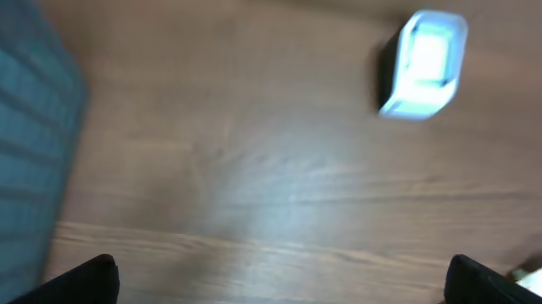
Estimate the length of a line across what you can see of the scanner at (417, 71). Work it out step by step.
True size ≈ 15.2 cm
Edge pixels: (410, 118), (427, 10)
Size in pixels = √((427 − 410)² + (118 − 10)²) = 109 px
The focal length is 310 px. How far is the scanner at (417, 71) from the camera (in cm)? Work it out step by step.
Distance = focal length × true size / size in pixels = 310 × 15.2 / 109 = 43.2 cm
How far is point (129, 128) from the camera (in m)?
0.42
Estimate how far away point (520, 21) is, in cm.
57.6
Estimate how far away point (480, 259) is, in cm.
47.4
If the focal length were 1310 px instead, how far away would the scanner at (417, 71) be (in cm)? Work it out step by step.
Distance = focal length × true size / size in pixels = 1310 × 15.2 / 109 = 182.7 cm
